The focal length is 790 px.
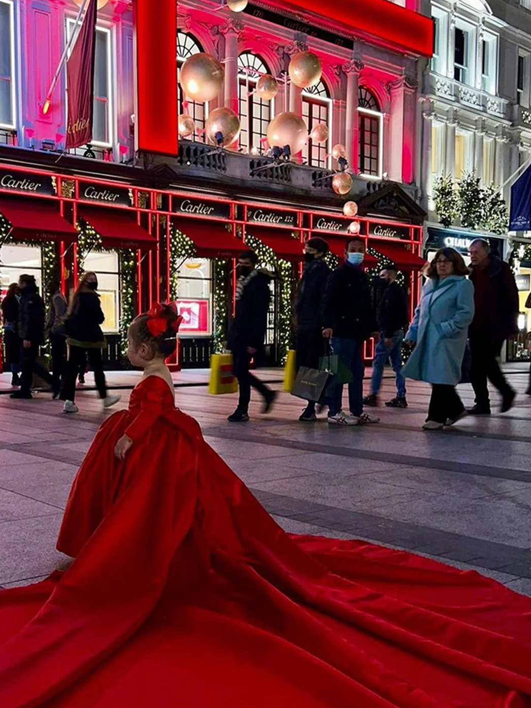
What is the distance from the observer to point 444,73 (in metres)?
27.4

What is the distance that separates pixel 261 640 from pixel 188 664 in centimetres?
24

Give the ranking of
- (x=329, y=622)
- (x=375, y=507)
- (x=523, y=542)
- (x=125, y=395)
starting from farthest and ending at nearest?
(x=125, y=395) > (x=375, y=507) > (x=523, y=542) > (x=329, y=622)

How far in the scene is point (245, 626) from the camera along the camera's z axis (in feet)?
8.27

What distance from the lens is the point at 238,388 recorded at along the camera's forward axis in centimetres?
932

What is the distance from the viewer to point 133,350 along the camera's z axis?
10.7 ft

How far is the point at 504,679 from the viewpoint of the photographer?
2.26m

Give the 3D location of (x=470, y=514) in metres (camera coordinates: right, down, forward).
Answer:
(1.18, 0.93, 4.60)

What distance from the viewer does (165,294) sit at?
783 inches

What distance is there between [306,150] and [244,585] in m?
21.9

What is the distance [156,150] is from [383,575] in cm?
1752

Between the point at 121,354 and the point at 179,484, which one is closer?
the point at 179,484

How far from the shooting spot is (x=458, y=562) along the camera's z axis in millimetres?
3679

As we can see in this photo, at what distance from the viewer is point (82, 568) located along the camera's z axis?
8.76 feet

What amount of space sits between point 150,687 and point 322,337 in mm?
6944

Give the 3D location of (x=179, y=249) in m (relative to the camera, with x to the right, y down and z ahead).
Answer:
(-2.19, -2.63, 20.05)

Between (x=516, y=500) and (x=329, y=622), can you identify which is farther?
(x=516, y=500)

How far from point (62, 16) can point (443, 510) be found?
57.4 feet

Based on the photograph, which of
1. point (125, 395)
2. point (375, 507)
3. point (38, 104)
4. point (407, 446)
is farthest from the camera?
point (38, 104)

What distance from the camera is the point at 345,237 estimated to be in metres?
24.4

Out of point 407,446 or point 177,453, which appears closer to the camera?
point 177,453

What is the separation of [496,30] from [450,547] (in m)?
29.0

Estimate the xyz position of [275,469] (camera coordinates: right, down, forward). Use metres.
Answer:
(0.07, 0.87, 5.96)
